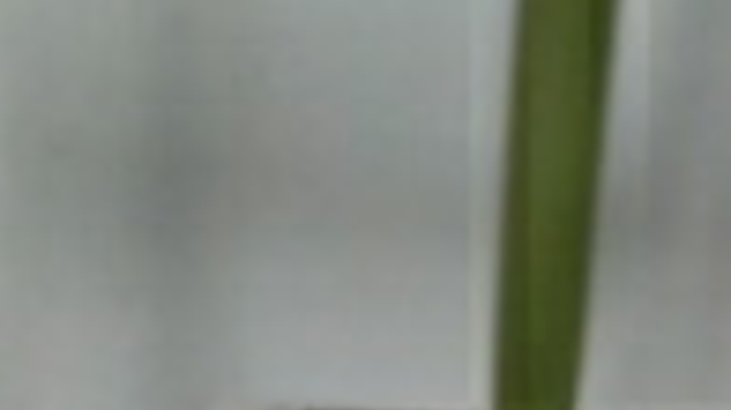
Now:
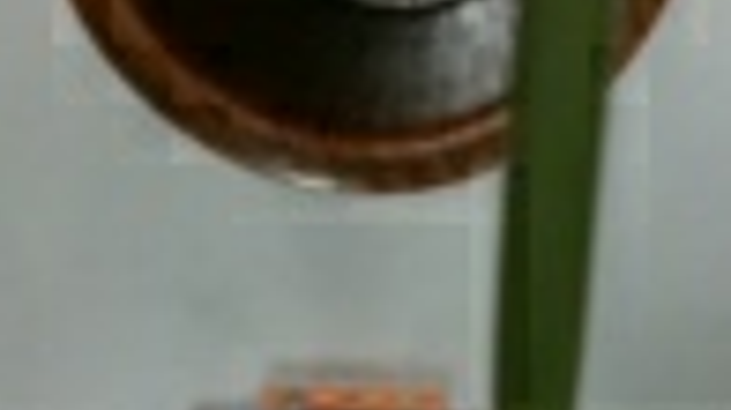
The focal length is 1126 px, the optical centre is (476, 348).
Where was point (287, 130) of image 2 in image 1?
out of view
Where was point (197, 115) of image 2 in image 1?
out of view
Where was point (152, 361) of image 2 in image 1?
out of view
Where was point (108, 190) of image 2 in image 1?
out of view
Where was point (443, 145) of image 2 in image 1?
out of view
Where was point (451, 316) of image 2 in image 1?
out of view
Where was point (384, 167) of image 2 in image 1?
out of view
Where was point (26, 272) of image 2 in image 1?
out of view
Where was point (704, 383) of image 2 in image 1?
out of view
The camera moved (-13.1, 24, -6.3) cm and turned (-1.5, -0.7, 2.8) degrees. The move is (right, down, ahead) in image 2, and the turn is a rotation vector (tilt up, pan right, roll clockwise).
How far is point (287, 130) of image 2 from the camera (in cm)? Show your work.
In image 1: out of view, so can't triangulate
Depth by eye ~ 16.6 cm
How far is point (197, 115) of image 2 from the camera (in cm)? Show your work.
In image 1: out of view, so can't triangulate
Depth by eye ~ 16.4 cm
